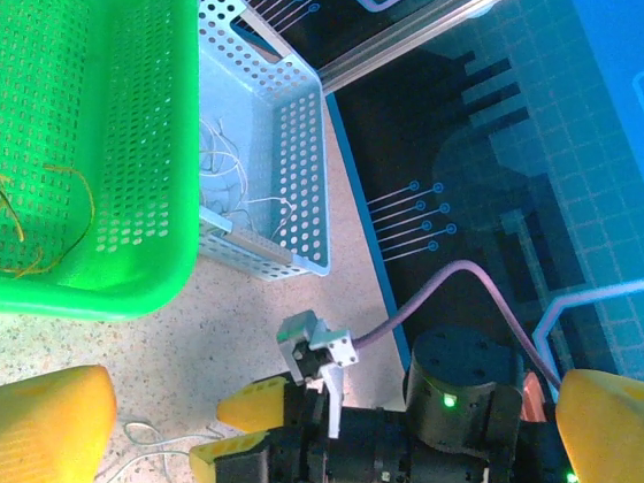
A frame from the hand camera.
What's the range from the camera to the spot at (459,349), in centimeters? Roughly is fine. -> Depth: 29 centimeters.
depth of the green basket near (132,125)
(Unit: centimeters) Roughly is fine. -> Its depth is about 37 centimeters.
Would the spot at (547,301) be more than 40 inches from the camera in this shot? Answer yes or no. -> No.
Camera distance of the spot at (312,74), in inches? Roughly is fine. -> The camera is 23 inches from the spot at (312,74).
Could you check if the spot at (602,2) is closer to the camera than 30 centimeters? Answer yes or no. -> No.
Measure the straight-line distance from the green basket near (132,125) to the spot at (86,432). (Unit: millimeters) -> ~328 millimeters
